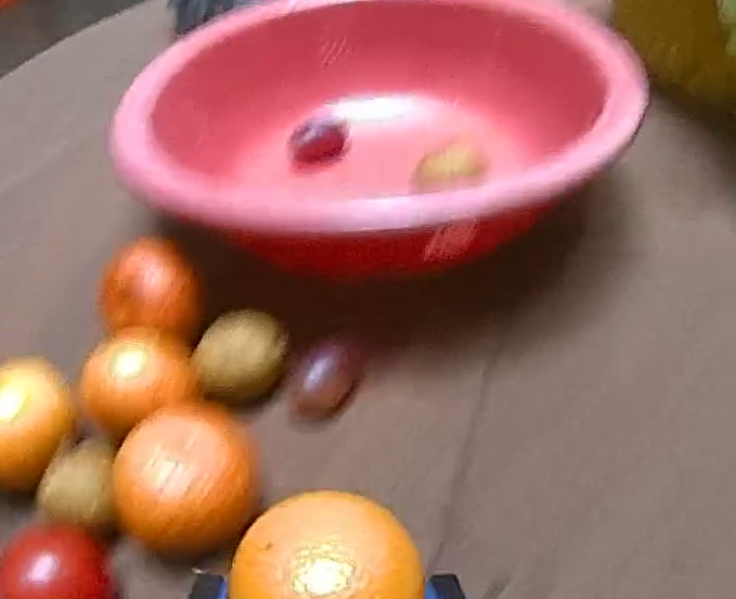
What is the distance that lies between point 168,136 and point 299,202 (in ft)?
0.314

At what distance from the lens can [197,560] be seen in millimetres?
167

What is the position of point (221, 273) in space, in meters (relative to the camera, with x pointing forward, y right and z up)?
(0.250, -0.055, 0.010)

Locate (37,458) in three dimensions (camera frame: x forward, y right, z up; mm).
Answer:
(173, -97, -44)

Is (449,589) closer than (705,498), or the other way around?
(449,589)

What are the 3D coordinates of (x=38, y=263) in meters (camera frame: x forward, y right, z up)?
(0.273, -0.146, 0.021)

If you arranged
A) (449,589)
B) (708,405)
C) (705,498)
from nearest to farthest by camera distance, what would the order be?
(449,589) < (705,498) < (708,405)

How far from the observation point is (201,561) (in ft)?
0.547

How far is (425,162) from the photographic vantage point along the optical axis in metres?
0.251

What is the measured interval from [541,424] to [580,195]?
116 millimetres

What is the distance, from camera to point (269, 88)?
303 mm

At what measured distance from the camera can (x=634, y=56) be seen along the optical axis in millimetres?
352

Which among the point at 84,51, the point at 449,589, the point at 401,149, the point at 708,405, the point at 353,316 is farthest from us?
the point at 84,51

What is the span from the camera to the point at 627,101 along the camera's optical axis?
20.7 centimetres

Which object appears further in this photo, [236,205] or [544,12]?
[544,12]

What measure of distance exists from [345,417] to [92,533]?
8.2 centimetres

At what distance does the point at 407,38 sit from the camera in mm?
309

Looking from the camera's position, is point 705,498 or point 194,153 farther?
point 194,153

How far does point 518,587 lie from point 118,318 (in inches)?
5.77

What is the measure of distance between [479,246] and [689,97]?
196 mm

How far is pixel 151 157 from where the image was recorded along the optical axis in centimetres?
21.1

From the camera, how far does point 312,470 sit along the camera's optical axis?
185 mm

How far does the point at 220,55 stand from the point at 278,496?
201mm
